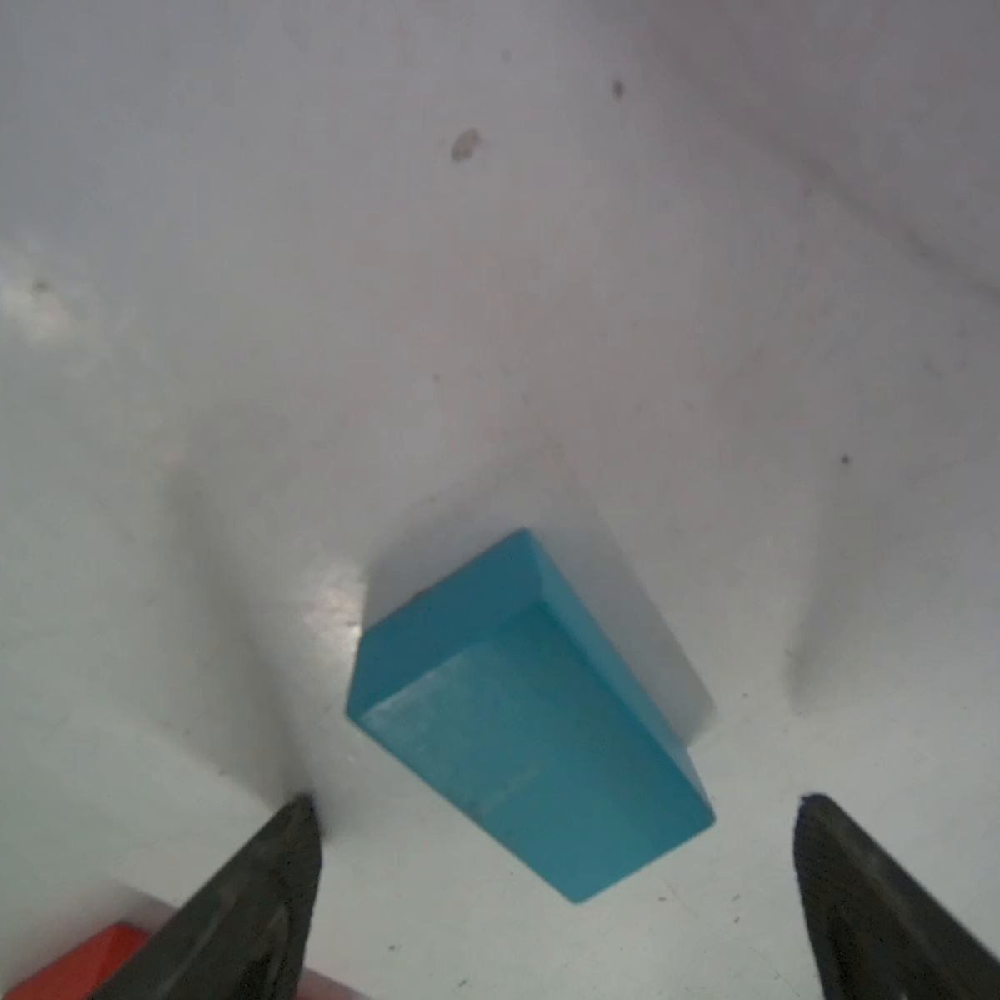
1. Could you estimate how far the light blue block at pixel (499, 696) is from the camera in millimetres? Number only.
75
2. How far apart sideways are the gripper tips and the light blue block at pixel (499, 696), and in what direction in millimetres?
left: 4
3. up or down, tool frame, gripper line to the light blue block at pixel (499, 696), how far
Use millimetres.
up: 33
